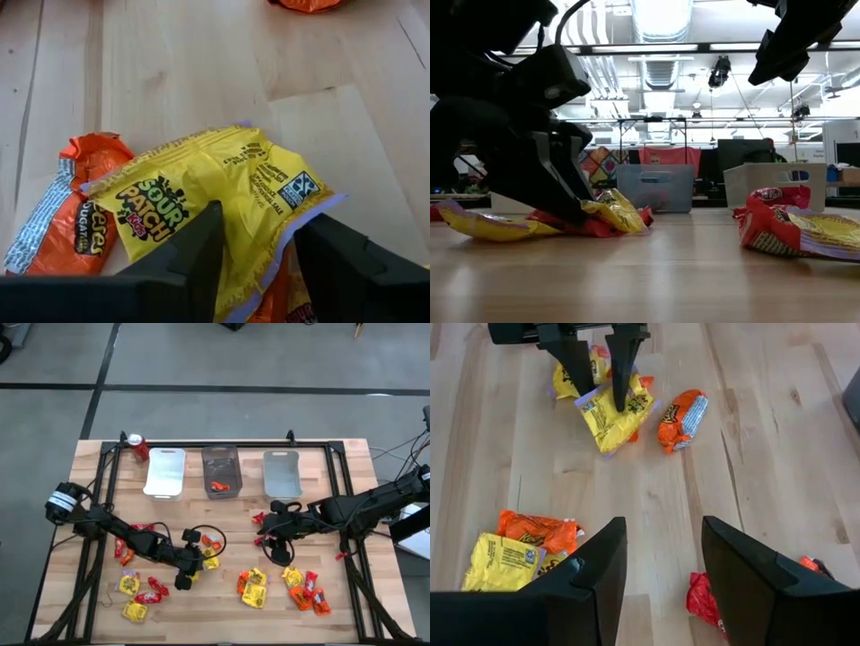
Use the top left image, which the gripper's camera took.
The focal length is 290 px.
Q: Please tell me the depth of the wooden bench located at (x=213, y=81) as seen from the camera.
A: 15.4 centimetres.
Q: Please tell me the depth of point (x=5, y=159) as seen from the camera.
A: 15.9 centimetres.
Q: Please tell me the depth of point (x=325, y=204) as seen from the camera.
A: 9.0 centimetres.
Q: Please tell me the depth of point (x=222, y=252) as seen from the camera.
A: 9.7 centimetres.
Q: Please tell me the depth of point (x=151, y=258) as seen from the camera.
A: 6.6 centimetres.
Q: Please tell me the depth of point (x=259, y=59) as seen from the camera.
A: 15.5 centimetres.
